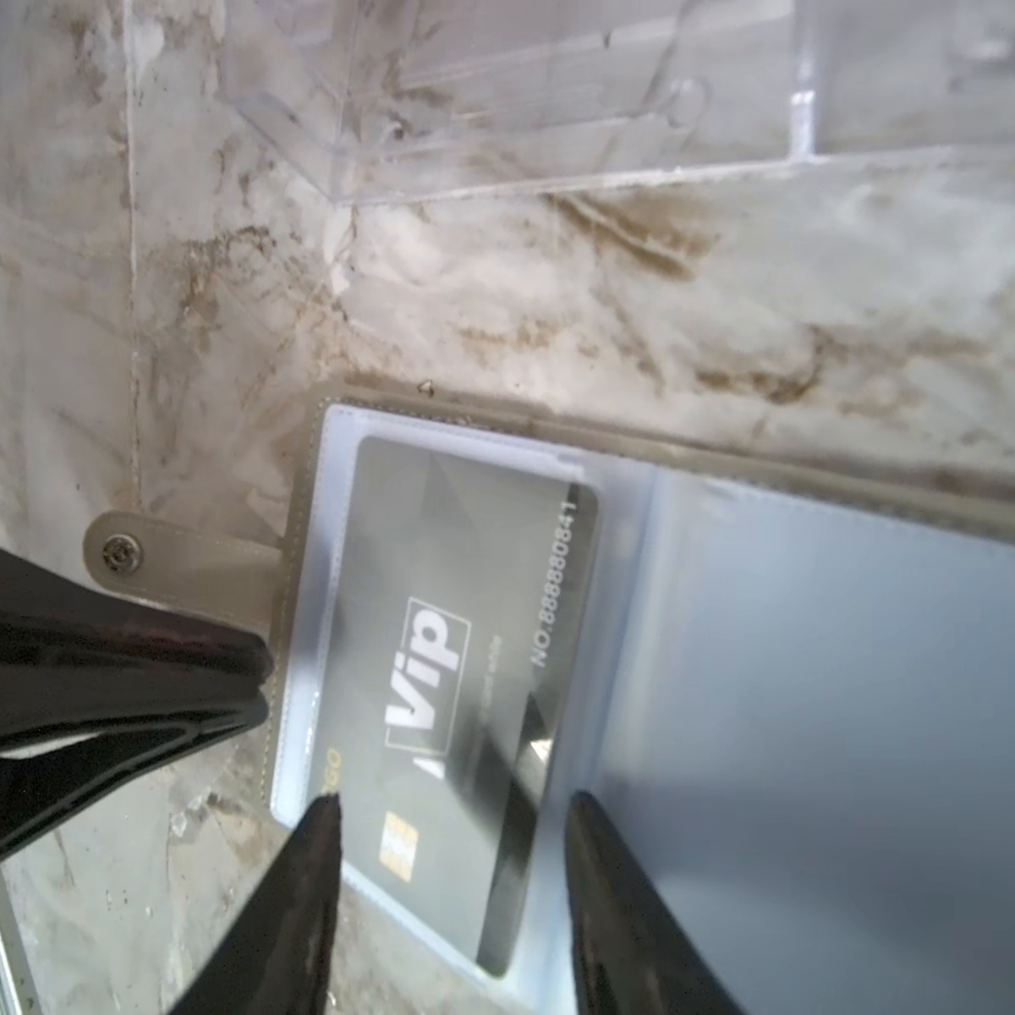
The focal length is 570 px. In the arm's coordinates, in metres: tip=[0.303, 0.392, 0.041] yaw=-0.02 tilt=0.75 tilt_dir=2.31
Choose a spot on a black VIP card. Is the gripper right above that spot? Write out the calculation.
Black VIP card: at (469, 547)
Where the gripper would land: (499, 796)
Offset right in the image: about -0.005 m
Offset up in the image: about 0.044 m
Image right, in the arm's axes = (cos(yaw), sin(yaw)) = (cos(-0.02), sin(-0.02)) = (1.000, -0.020)
Image up, in the arm's axes = (-sin(yaw), cos(yaw)) = (0.020, 1.000)
Move = offset right * image right + offset up * image up = -0.005 * (1.000, -0.020) + 0.044 * (0.020, 1.000) = (-0.004, 0.044) m
New position = tip + move = (0.303, 0.392) + (-0.004, 0.044) = (0.299, 0.436) m
Distance to move = sqrt((-0.004)^2 + 0.044^2) = 0.044 m
Lined up (within 0.02 m)? 0.044 >= 0.02, so no
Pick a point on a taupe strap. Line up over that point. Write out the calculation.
Taupe strap: at (192, 573)
Where the gripper would land: (499, 796)
Offset right in the image: about -0.078 m
Offset up in the image: about 0.037 m
Image right, in the arm's axes = (cos(yaw), sin(yaw)) = (cos(-0.02), sin(-0.02)) = (1.000, -0.020)
Image up, in the arm's axes = (-sin(yaw), cos(yaw)) = (0.020, 1.000)
Move = offset right * image right + offset up * image up = -0.078 * (1.000, -0.020) + 0.037 * (0.020, 1.000) = (-0.077, 0.039) m
New position = tip + move = (0.303, 0.392) + (-0.077, 0.039) = (0.226, 0.431) m
Distance to move = sqrt((-0.077)^2 + 0.039^2) = 0.086 m
Lined up to begin with (within 0.02 m)? 0.086 >= 0.02, so no
